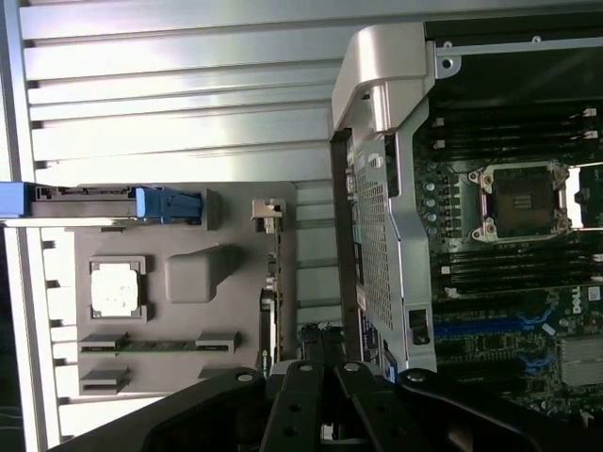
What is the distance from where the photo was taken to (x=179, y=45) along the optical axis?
14.34 inches

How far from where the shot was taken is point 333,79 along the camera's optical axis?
366 millimetres

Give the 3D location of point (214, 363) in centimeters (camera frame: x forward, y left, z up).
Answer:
(36.7, 8.5, -13.1)

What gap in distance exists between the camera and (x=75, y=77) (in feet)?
1.21

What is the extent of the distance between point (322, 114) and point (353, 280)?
0.17m

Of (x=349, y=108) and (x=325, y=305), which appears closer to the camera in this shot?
(x=349, y=108)

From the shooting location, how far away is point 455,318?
35.5 cm

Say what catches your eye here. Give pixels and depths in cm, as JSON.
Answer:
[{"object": "grey holder", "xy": [188, 273], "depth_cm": 22.5}, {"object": "gpu", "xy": [273, 293], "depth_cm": 30.7}]

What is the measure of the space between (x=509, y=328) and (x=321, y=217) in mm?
210

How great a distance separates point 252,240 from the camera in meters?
0.36

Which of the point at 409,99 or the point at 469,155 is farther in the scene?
the point at 469,155

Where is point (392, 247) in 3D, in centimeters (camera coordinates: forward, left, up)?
(21.5, -5.3, -1.0)

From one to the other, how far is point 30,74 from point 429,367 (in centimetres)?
44.2

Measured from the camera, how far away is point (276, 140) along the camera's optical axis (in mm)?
368

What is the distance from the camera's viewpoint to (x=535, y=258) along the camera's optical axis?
35.4cm

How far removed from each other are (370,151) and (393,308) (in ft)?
0.31

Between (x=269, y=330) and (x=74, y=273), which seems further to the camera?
(x=74, y=273)

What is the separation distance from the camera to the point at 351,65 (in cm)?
21.8
